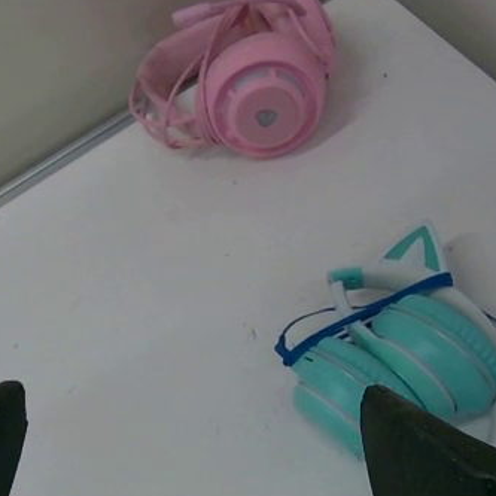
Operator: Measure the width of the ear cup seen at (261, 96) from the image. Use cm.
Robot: 9.9 centimetres
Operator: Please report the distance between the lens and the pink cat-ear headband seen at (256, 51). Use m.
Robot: 0.466 metres
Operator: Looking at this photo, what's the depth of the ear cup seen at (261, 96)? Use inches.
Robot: 18.8 inches
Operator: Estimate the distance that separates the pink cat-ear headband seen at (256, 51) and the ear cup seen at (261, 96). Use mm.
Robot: 34 millimetres
